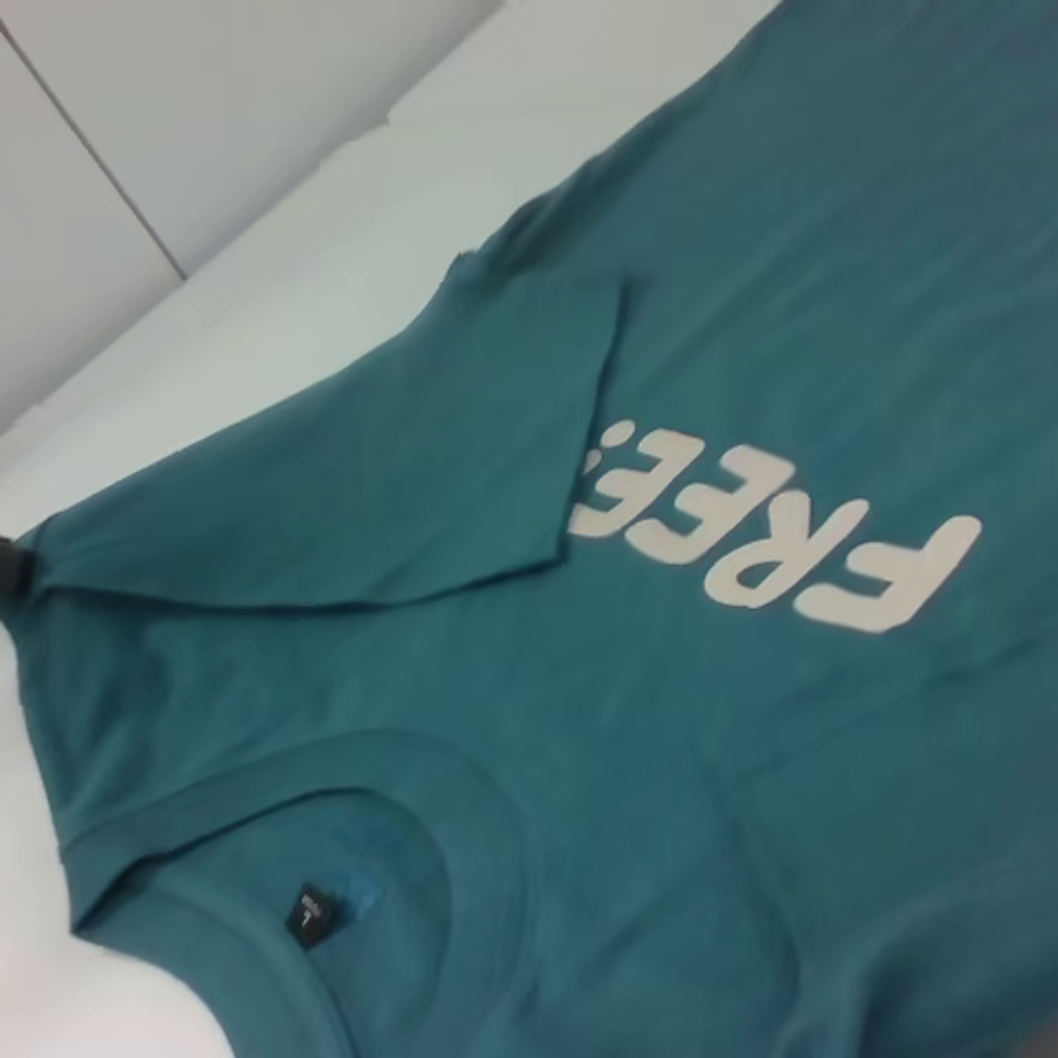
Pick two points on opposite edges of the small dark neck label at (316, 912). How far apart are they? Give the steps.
Actual span ≈ 1.5 cm
Edge pixels: (301, 943), (326, 894)
Span in the image = √((326 − 301)² + (943 − 894)²) = 55 px
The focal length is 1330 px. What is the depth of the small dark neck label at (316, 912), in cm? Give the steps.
Depth = focal length × actual span ÷ span in the image = 1330 × 1.5 ÷ 55 = 36.3 cm
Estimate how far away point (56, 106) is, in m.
0.885
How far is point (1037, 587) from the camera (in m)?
0.339
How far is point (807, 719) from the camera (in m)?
0.346
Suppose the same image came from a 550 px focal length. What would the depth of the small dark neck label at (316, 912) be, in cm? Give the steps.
Depth = focal length × actual span ÷ span in the image = 550 × 1.5 ÷ 55 = 15.0 cm
